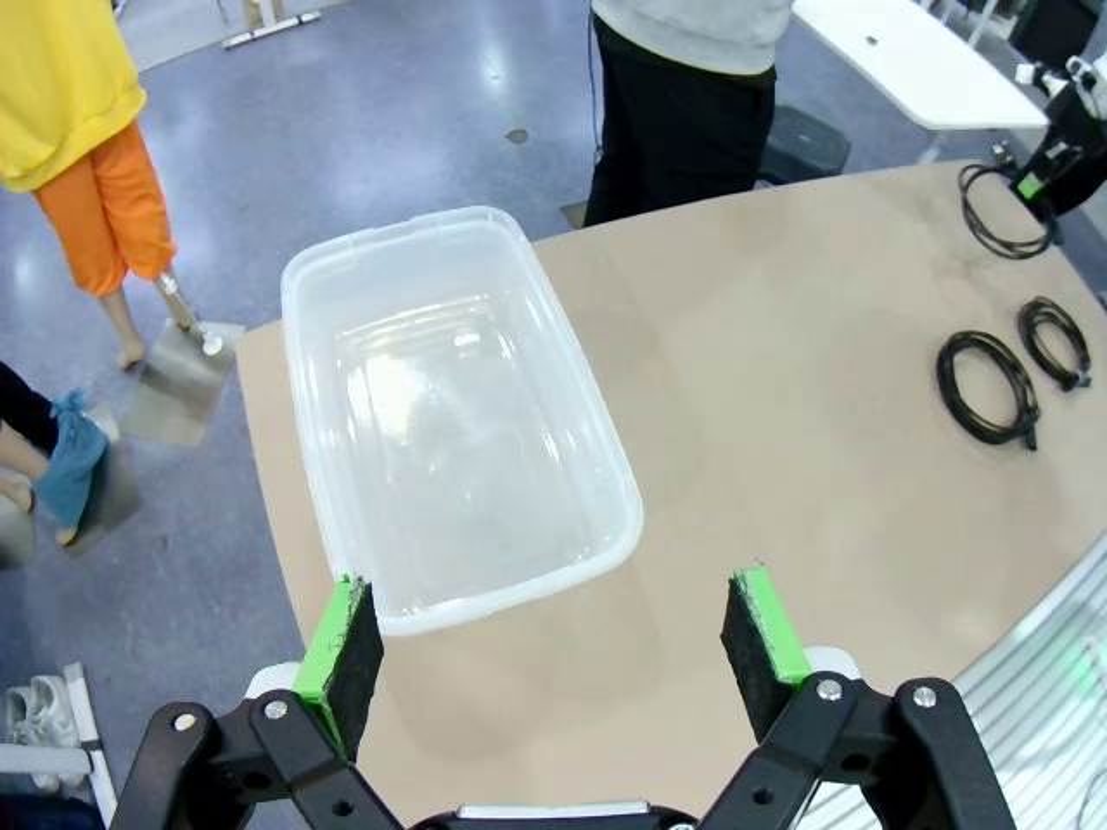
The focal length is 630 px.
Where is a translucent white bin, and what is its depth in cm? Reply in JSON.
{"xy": [474, 488], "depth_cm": 52.7}
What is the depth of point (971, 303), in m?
0.689
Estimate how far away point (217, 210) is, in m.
1.844
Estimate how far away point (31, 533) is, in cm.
129.4
